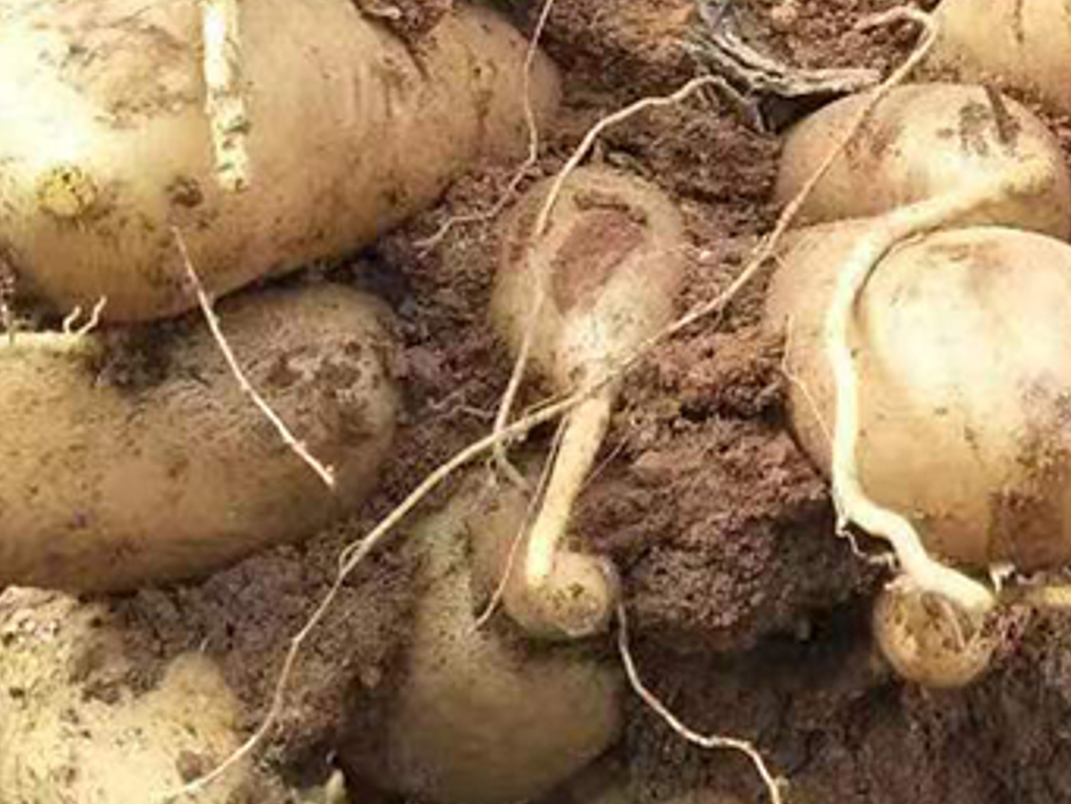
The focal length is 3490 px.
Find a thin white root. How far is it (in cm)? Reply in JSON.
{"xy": [846, 400], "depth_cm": 70.7}
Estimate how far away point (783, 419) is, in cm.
75.2
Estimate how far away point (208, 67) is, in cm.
70.0
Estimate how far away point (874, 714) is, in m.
0.79
